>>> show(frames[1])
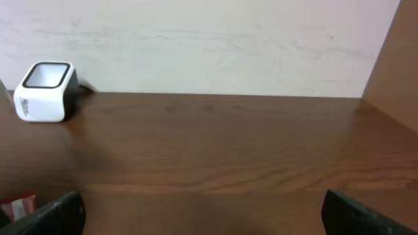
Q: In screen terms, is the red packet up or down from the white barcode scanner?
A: down
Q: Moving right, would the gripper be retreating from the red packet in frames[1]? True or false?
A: True
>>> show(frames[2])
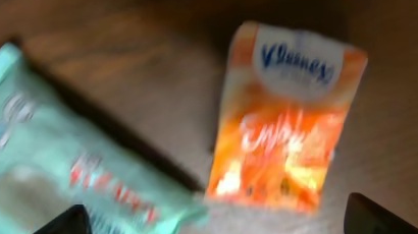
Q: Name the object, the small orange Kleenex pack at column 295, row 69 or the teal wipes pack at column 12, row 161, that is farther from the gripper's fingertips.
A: teal wipes pack
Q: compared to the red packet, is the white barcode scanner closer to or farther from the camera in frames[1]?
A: farther
